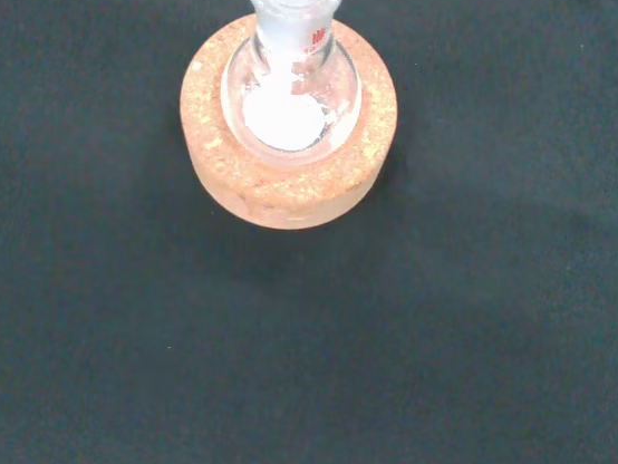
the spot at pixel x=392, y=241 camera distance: 26.1 centimetres
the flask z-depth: 22.9 centimetres
